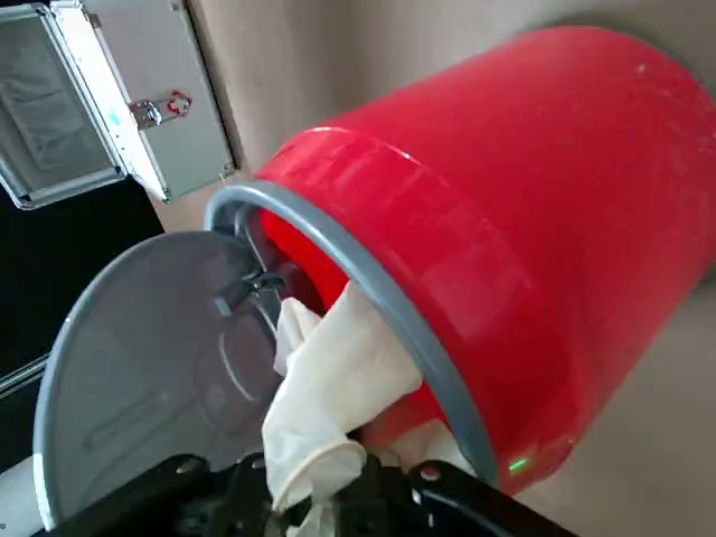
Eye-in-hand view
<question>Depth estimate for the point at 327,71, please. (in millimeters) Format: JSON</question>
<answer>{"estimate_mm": 405}</answer>
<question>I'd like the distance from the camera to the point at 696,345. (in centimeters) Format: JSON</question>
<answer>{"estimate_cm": 27.1}</answer>
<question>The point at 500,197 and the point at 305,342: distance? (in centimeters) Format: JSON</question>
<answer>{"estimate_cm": 7.3}</answer>
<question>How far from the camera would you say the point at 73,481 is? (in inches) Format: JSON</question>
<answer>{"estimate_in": 4.9}</answer>
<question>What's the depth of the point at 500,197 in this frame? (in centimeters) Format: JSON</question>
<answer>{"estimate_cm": 13.2}</answer>
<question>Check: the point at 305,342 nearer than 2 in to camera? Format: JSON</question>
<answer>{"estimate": false}</answer>
